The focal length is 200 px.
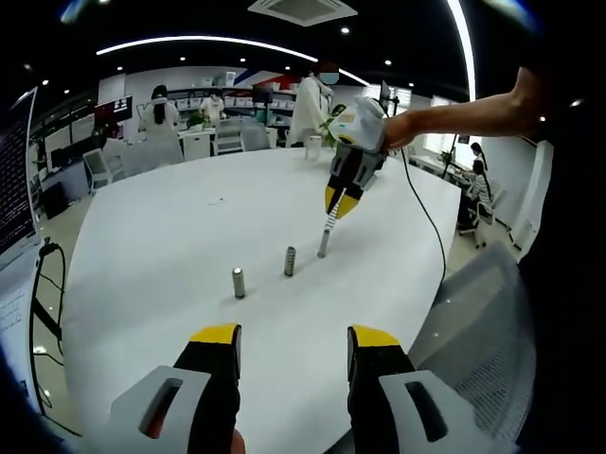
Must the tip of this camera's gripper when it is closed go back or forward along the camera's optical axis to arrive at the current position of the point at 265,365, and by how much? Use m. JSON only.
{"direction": "forward", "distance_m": 0.089}

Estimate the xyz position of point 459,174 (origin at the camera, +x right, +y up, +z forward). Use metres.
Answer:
(2.522, 0.962, 2.259)

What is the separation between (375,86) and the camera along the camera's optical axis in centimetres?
434.2

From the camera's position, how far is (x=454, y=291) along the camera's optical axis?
1.013 feet

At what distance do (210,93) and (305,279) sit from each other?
5815mm

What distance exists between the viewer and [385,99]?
1.668m

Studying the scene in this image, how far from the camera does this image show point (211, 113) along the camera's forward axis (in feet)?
9.871

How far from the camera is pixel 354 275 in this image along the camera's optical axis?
0.353 m

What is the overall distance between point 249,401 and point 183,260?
0.274m

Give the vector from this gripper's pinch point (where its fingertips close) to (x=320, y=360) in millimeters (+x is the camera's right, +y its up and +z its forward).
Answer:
(25, -99, 101)

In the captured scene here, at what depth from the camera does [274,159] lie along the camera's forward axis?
103.1cm

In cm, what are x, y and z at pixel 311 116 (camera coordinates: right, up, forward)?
(10.6, 96.5, 141.4)

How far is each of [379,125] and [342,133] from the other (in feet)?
0.179

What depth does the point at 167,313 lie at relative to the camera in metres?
0.236

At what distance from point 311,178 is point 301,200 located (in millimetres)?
242

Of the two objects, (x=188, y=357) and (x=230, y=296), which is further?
(x=230, y=296)

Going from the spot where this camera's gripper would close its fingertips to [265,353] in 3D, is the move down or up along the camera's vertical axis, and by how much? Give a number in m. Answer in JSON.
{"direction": "down", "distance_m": 0.089}

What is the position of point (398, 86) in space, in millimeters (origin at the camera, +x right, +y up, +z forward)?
(2862, 4278, 3993)

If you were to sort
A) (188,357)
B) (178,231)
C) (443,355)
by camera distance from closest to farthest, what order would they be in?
(188,357) < (443,355) < (178,231)

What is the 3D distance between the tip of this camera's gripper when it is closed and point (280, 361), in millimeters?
138

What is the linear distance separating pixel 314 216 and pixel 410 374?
484 mm

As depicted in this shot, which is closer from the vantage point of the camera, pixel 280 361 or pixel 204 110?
pixel 280 361

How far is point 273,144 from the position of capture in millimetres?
3062

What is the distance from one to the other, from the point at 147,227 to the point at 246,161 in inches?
26.49

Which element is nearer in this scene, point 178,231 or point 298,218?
point 178,231

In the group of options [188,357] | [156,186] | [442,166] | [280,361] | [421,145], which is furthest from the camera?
[421,145]

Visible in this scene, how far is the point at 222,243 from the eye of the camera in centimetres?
38.9
